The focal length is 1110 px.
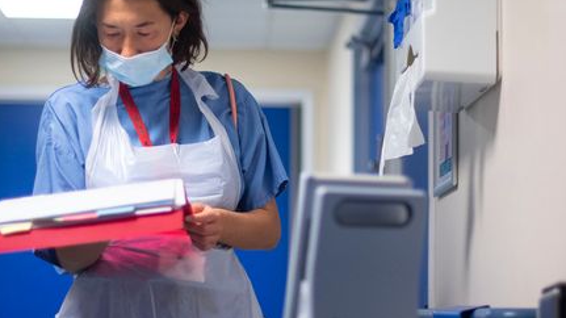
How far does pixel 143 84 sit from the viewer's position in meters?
1.89

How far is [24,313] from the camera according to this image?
5.47 metres

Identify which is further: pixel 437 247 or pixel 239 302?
pixel 437 247

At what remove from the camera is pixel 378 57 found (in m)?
4.09

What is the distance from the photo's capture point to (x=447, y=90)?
83.5 inches

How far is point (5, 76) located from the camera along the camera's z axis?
18.2ft

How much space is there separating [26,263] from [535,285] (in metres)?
4.06

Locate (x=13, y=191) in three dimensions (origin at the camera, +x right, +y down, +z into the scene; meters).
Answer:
(-1.34, 0.16, 5.51)

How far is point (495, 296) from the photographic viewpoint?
6.75ft

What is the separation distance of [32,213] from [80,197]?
7 centimetres

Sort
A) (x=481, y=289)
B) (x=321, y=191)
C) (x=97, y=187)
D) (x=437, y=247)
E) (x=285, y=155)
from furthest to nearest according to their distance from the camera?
(x=285, y=155)
(x=437, y=247)
(x=481, y=289)
(x=97, y=187)
(x=321, y=191)

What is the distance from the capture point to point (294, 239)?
1.29 meters

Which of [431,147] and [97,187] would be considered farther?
[431,147]

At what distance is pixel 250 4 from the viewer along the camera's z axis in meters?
4.84

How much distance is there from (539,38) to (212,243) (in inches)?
24.3

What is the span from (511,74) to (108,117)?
706 mm

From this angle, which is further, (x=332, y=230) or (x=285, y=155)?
(x=285, y=155)

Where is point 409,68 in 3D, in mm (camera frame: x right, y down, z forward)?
(253, -180, 2221)

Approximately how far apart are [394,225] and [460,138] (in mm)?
1123

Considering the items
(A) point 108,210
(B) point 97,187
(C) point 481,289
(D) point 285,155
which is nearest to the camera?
(A) point 108,210

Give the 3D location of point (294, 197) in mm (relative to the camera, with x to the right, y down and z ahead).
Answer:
(58, 191, 5446)

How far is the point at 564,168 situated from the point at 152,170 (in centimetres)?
65

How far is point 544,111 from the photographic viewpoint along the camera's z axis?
1.75m
